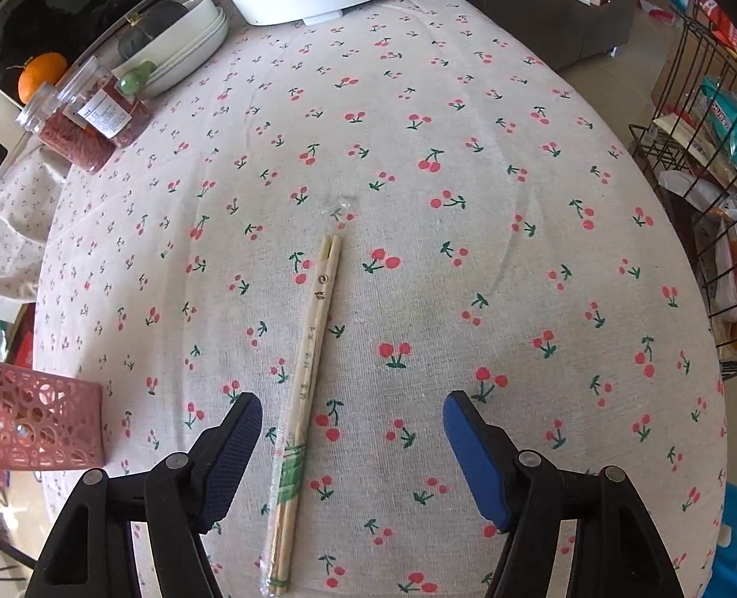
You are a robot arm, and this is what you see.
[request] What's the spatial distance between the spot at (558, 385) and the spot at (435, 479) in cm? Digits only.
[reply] 6.5
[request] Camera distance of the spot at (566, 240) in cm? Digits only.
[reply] 13.1
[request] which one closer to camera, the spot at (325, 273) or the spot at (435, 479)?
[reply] spot at (435, 479)
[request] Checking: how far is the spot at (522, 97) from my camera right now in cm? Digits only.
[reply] 16.2
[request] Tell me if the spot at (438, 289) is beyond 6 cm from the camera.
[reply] yes
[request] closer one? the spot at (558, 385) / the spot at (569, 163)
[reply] spot at (558, 385)
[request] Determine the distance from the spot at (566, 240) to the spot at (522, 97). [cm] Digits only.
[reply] 11.0
